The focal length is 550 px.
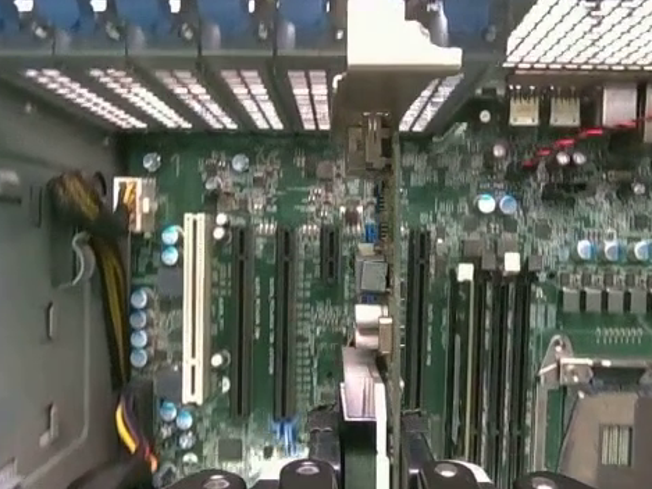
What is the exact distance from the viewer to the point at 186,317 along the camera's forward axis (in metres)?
0.24

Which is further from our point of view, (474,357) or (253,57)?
(474,357)

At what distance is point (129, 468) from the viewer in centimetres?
20.3

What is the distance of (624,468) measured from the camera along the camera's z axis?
0.822 feet

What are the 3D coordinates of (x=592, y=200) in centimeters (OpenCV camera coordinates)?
(12.4, -2.0, 25.3)

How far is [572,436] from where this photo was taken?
251 millimetres

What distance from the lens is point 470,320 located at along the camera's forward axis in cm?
25.2

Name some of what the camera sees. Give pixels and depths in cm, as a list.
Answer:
- gpu (360, 443): 12.8 cm
- motherboard (306, 200): 25.7 cm

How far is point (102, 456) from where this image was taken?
244mm

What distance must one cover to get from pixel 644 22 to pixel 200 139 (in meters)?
0.18

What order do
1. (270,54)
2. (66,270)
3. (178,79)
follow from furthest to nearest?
(66,270) → (178,79) → (270,54)

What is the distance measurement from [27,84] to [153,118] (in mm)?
59

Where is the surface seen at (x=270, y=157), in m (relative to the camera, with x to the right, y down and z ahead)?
(-0.026, -0.041, 0.258)

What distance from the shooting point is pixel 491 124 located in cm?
25.2

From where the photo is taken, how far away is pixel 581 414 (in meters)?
0.25

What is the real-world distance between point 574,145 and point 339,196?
0.11 metres

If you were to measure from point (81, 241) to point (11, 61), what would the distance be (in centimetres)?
7.8

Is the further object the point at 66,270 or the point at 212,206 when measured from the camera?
the point at 212,206
